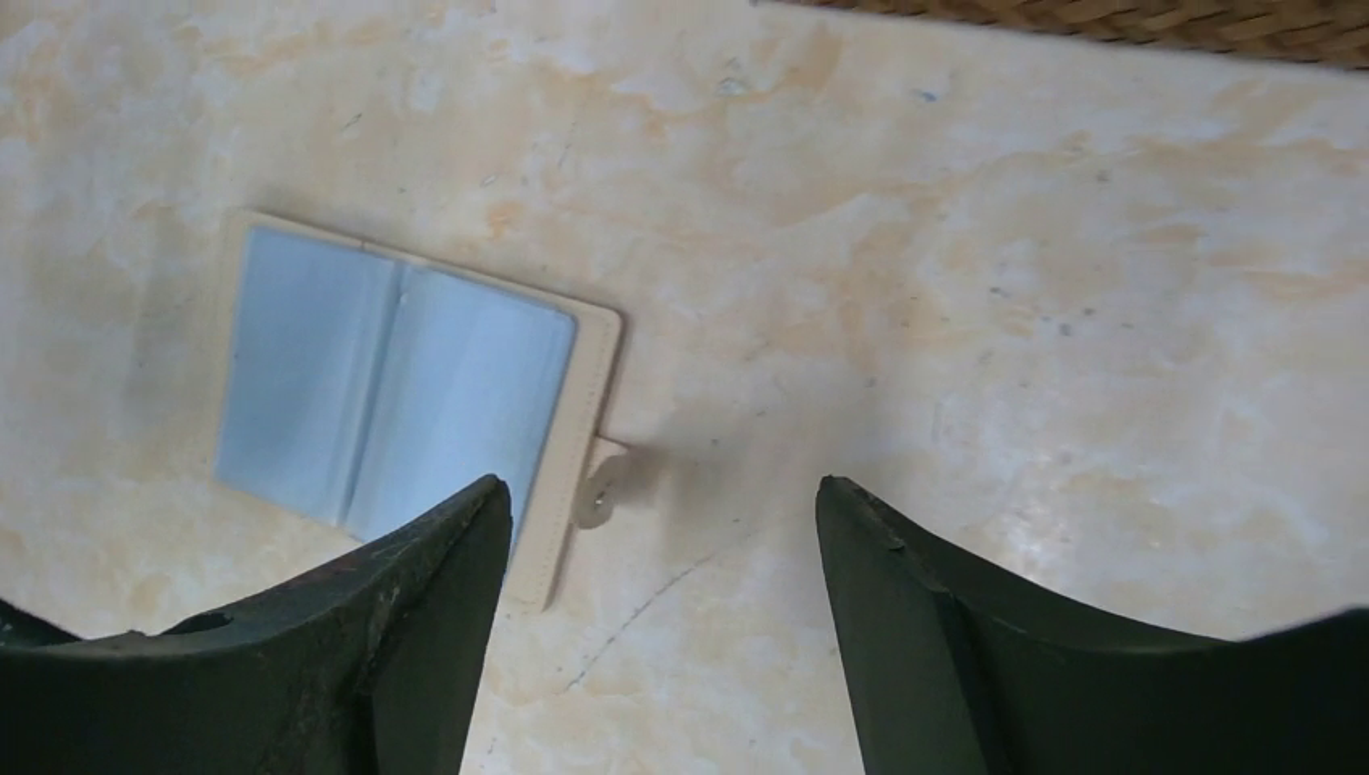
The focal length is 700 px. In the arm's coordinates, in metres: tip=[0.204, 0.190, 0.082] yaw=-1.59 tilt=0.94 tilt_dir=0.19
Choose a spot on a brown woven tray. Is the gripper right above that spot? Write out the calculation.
Brown woven tray: at (1327, 36)
Going straight down, the gripper lands at: (732, 468)
Gap right in the image ≈ 0.152 m
Gap up in the image ≈ 0.110 m
Image right, in the arm's axes = (cos(yaw), sin(yaw)) = (cos(-1.59), sin(-1.59)) = (-0.019, -1.000)
Image up, in the arm's axes = (-sin(yaw), cos(yaw)) = (1.000, -0.019)
Move = gap right × image right + gap up × image up = 0.152 × (-0.019, -1.000) + 0.110 × (1.000, -0.019) = (0.107, -0.154) m
New position = tip + move = (0.204, 0.190) + (0.107, -0.154) = (0.311, 0.036) m
Distance to move = √(0.107² + (-0.154)²) = 0.188 m
Lined up (within 0.02 m)? 0.188 ≥ 0.02, so no
